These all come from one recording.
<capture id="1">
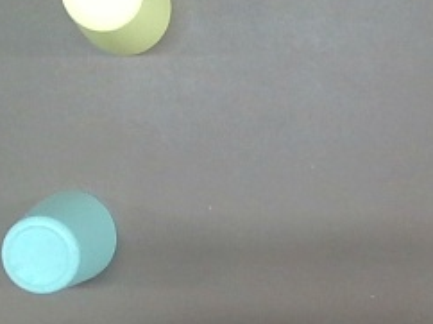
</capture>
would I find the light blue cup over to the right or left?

left

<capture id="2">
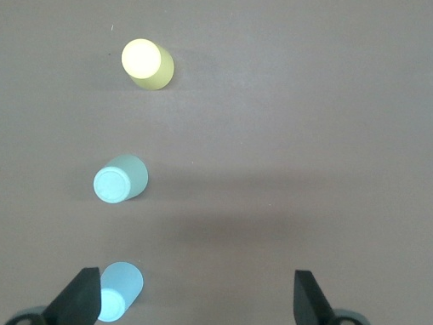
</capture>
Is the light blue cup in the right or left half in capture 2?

left

